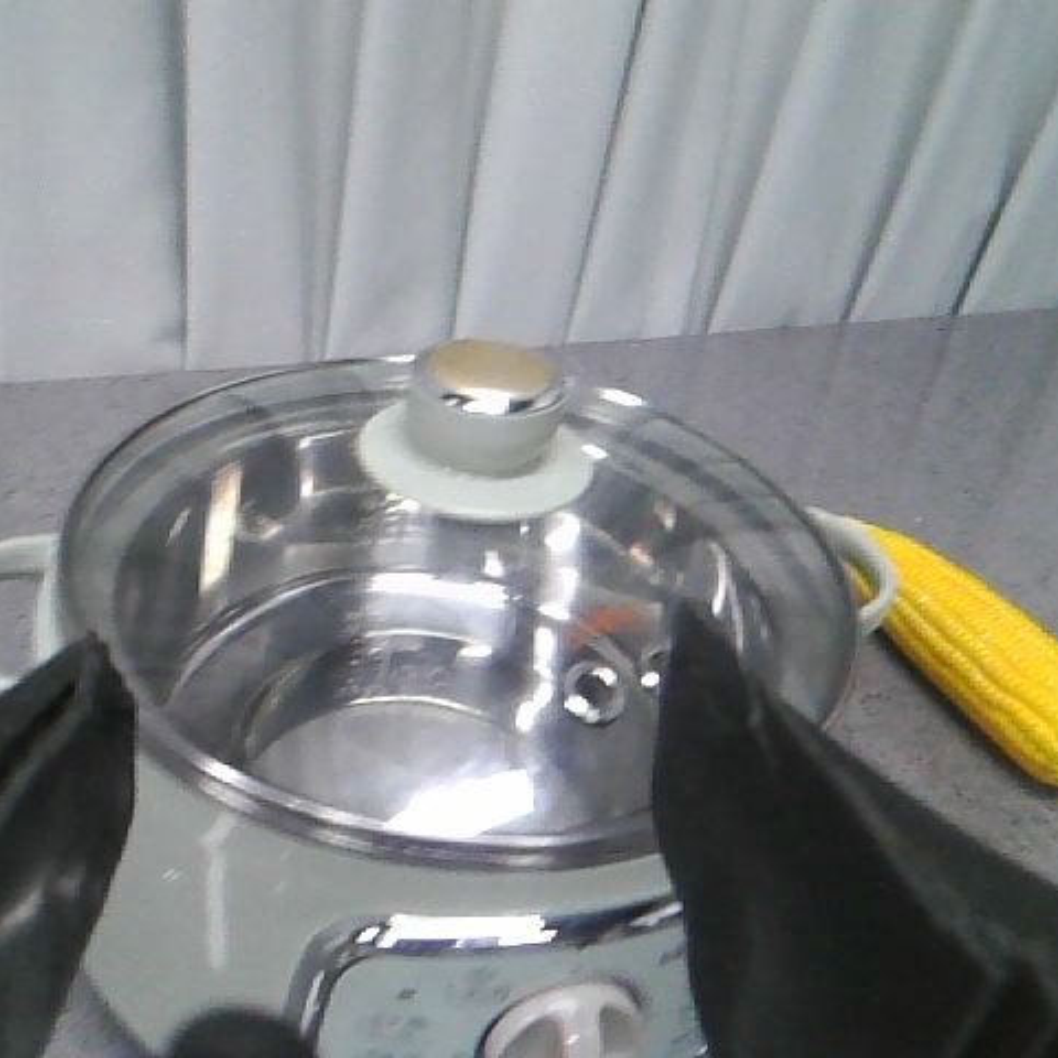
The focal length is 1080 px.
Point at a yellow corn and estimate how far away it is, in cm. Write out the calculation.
Location: (997, 662)
Edge pixels: (950, 697), (1022, 613)
Apparent size = √((1022 − 950)² + (697 − 613)²) = 111 px
Actual size ≈ 4.9 cm
Depth = focal length × actual size / apparent size = 1080 × 4.9 / 111 = 47.7 cm
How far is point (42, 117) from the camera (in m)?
0.593
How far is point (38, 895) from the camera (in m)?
0.088
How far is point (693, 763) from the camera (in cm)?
10.5
